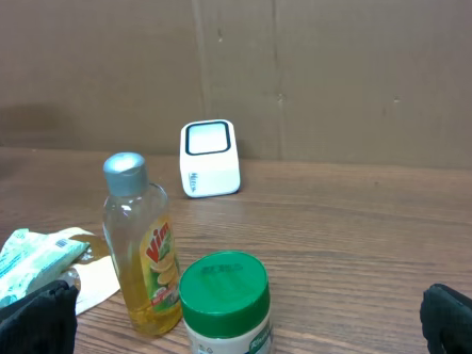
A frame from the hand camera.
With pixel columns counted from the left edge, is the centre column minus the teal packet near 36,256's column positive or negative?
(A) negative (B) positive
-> B
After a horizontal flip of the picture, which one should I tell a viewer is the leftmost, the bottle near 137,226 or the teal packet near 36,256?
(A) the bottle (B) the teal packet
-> A
